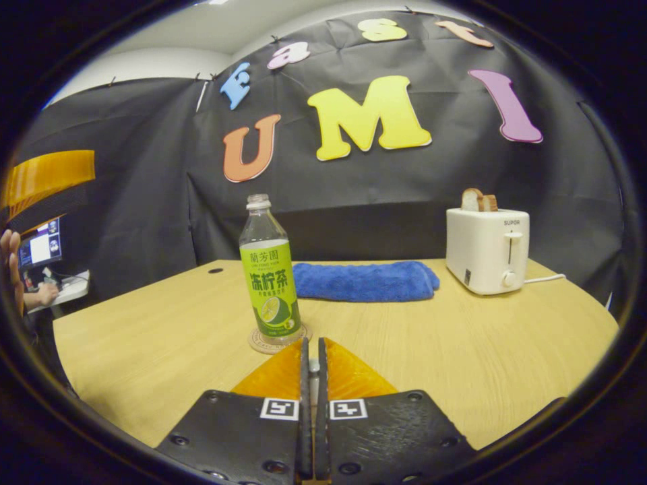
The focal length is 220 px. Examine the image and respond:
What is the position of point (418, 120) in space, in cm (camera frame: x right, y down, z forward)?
(26.0, -37.7, 45.9)

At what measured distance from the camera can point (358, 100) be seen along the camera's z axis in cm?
52.6

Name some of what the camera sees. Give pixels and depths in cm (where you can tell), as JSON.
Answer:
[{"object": "white toaster", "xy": [488, 250], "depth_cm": 27.6}, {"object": "monitor", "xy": [42, 248]}, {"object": "coaster", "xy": [261, 345], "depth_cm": 24.6}, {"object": "folded blue towel", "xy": [366, 281], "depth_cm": 42.4}, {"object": "bottle", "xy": [269, 276], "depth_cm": 23.5}]

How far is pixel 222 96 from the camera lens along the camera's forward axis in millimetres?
792

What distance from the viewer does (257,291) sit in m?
0.237

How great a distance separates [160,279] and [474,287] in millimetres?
1056

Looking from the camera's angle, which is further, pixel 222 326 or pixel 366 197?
pixel 366 197

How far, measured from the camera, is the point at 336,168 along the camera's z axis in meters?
0.591

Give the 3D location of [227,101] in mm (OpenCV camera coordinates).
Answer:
(-469, -806, 780)

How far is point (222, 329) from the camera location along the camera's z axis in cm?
29.6

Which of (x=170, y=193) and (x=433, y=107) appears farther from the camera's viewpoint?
(x=170, y=193)

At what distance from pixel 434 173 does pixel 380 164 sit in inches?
5.83

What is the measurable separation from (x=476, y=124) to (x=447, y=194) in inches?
9.63

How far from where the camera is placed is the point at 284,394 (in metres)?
0.075

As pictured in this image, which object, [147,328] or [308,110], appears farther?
[308,110]

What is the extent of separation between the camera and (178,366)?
0.187 metres

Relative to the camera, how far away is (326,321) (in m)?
0.309

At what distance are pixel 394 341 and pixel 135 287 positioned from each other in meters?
1.000
